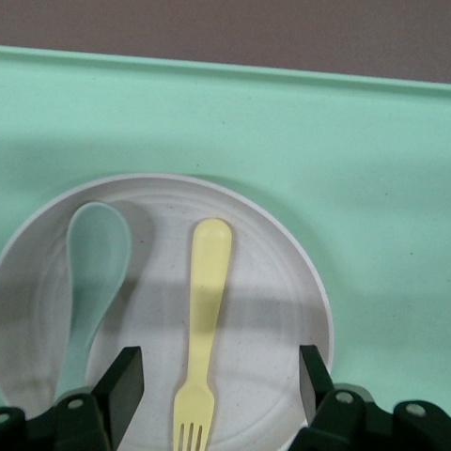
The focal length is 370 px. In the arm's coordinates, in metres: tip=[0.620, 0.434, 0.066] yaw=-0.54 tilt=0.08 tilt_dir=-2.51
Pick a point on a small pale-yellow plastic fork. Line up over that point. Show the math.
Small pale-yellow plastic fork: at (204, 329)
Going straight down, the gripper lands at: (228, 306)
Error right in the picture ≈ -0.015 m
Error up in the picture ≈ -0.012 m
Picture right, in the arm's axes = (cos(yaw), sin(yaw)) = (cos(-0.54), sin(-0.54)) = (0.858, -0.514)
Picture up, in the arm's axes = (-sin(yaw), cos(yaw)) = (0.514, 0.858)
Move = error right × picture right + error up × picture up = -0.015 × (0.858, -0.514) + (-0.012) × (0.514, 0.858) = (-0.019, -0.003) m
Target = tip + move = (0.620, 0.434) + (-0.019, -0.003) = (0.601, 0.431) m
Length of the move = √((-0.019)² + (-0.003)²) = 0.019 m
Lined up already (within 0.02 m)? 0.019 < 0.02, so yes
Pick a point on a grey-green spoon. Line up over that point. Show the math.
Grey-green spoon: at (91, 272)
Going straight down, the gripper lands at: (228, 306)
Error right in the picture ≈ -0.076 m
Error up in the picture ≈ 0.026 m
Picture right, in the arm's axes = (cos(yaw), sin(yaw)) = (cos(-0.54), sin(-0.54)) = (0.858, -0.514)
Picture up, in the arm's axes = (-sin(yaw), cos(yaw)) = (0.514, 0.858)
Move = error right × picture right + error up × picture up = -0.076 × (0.858, -0.514) + 0.026 × (0.514, 0.858) = (-0.052, 0.061) m
Target = tip + move = (0.620, 0.434) + (-0.052, 0.061) = (0.568, 0.495) m
Length of the move = √((-0.052)² + 0.061²) = 0.080 m
Lined up already (within 0.02 m)? 0.080 ≥ 0.02, so no
